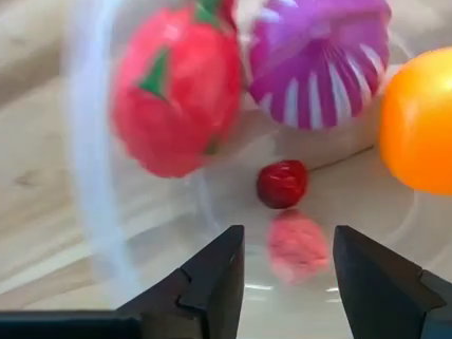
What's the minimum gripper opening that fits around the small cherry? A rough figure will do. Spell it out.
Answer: two centimetres
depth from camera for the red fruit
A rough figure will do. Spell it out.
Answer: eleven centimetres
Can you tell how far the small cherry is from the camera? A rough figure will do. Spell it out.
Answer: fifteen centimetres
